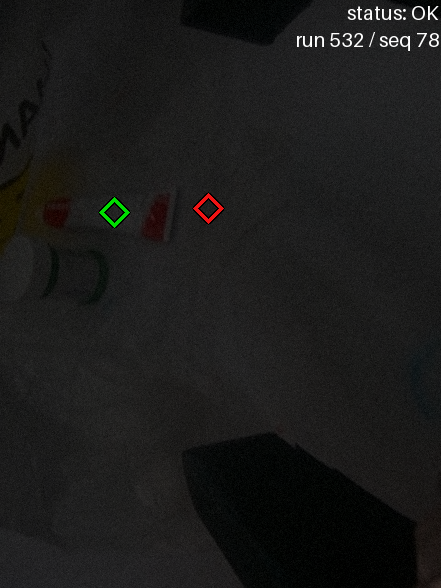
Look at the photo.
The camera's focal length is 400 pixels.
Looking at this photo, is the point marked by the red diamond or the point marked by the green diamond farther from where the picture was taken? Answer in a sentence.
Seen from the camera, of the point marked by the red diamond and the point marked by the green diamond the further one is the point marked by the green diamond.
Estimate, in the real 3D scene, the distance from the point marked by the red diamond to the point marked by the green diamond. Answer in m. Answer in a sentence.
The estimated distance from the point marked by the green diamond to the point marked by the red diamond is 0.071 meters.
